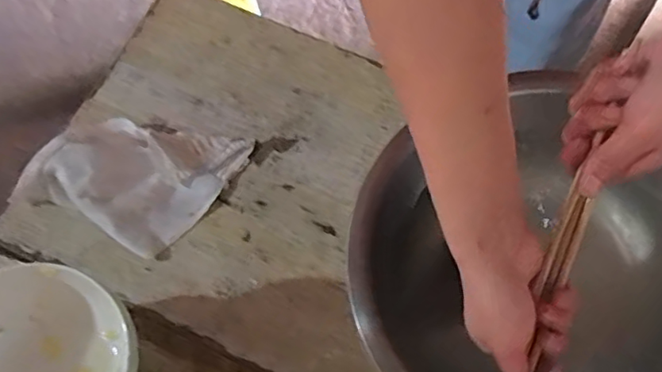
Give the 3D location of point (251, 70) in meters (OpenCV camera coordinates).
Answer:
(-0.085, -0.125, 0.642)

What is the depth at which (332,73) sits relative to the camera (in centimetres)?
64.4

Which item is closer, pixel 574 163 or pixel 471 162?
pixel 471 162

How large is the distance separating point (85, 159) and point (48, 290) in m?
0.138

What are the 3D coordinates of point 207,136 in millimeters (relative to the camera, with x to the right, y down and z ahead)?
(-126, -51, 615)

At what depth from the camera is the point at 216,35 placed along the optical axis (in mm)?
678

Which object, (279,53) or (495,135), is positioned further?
(279,53)

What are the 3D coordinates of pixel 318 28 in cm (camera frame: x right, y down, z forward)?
(-2.5, -34.7, 130.7)

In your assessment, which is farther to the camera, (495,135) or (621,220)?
(621,220)

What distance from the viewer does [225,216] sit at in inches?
23.09

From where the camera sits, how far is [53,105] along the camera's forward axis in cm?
139.0

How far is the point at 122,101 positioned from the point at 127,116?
20 mm

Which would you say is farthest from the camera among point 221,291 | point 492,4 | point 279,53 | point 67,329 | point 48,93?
point 48,93

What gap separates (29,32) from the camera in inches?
52.94

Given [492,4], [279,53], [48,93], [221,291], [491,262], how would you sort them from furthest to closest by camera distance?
[48,93], [279,53], [221,291], [491,262], [492,4]

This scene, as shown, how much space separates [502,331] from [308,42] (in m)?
0.417

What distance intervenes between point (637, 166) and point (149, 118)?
0.477m

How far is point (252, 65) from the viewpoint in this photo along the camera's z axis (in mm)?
646

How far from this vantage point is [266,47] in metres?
0.661

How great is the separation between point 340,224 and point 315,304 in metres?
0.084

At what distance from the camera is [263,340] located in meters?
0.535

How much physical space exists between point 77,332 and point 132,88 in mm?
282

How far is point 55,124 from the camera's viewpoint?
4.618 feet
